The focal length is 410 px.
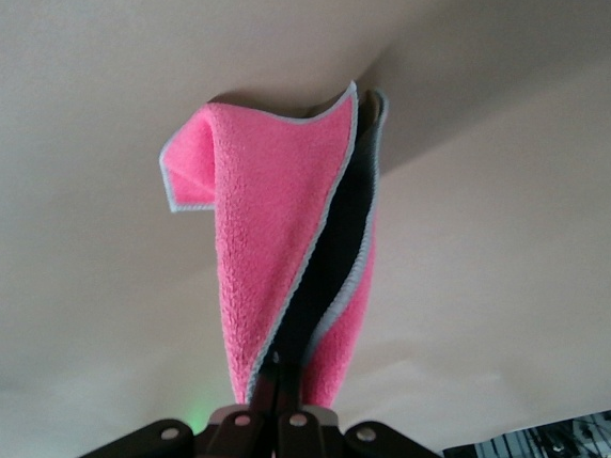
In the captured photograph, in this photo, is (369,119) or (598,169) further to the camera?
(598,169)

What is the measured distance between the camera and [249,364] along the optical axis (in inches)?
6.05

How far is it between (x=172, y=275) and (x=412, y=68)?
11.35 inches

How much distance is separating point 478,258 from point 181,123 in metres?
0.291

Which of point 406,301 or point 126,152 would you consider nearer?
point 126,152

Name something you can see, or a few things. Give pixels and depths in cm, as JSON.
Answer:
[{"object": "cloth", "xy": [275, 237], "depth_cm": 19.3}]

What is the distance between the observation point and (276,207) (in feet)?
0.681

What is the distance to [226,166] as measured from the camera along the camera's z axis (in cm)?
23.2

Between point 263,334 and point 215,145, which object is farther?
point 215,145

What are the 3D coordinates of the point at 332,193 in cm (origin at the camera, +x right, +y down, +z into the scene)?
(1.3, -1.7, 20.5)

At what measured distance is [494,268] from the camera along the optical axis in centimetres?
40.2

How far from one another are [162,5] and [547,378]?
619 mm

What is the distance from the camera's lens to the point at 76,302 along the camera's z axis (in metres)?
0.438

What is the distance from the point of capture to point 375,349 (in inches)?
19.77

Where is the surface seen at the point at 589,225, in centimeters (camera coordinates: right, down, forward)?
(25.4, -0.3, 36.4)

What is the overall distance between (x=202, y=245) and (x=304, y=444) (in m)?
0.296

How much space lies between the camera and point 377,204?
348 millimetres

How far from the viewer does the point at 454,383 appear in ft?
1.852
